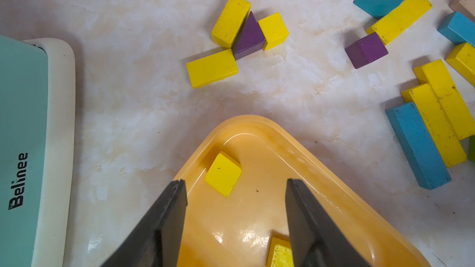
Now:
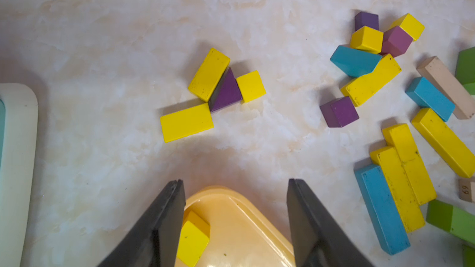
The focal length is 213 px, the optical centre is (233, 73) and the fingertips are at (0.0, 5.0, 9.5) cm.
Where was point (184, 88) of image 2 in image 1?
[207, 38]
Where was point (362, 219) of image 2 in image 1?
[397, 157]
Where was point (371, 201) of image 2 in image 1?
[406, 137]
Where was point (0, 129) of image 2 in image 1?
[45, 74]
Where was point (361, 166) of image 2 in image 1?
[392, 105]
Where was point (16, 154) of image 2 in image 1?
[59, 97]
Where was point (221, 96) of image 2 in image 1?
[244, 39]
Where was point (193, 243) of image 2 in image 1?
[226, 174]
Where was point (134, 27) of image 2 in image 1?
out of view
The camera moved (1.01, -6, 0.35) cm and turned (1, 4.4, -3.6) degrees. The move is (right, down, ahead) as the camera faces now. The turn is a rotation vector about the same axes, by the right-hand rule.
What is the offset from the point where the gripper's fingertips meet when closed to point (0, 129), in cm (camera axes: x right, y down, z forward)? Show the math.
In image 1: (45, 74)
Lens distortion: small
With the camera's turn undone = (45, 74) rotated by (-1, -4.4, 3.6) degrees = (14, 65)
Disparity in y = 65 − 129 = -64 px
Pixels from centre = 65 − 73 = -8 px
Depth = (focal length × move down − pixels from centre × move ahead) ÷ disparity = (213 × (-6) − (-8) × 0.35) ÷ (-64) = (-1278 − (-2.8)) ÷ (-64) = -1275.2 ÷ (-64) = 19.9 cm
Right of the camera ≈ -21.9 cm
Down from the camera ≈ 5.0 cm
Offset = (right, down, depth) − fingertips = (-21.9, 5.0, 19.9) − (0.0, 5.0, 9.5) = (-21.9, 0.0, 10.4) cm
Would the fingertips close on that exact spot? no
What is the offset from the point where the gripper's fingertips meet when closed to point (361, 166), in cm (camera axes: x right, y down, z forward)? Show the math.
In image 1: (392, 105)
Lens distortion: small, but non-square pixels can throw off triangulation
Depth ≈ 28.4 cm
Right of the camera ≈ 17.0 cm
Down from the camera ≈ 11.6 cm
Offset = (right, down, depth) − fingertips = (17.0, 11.6, 28.4) − (0.0, 5.0, 9.5) = (17.0, 6.6, 18.9) cm
Would the fingertips close on that exact spot? no
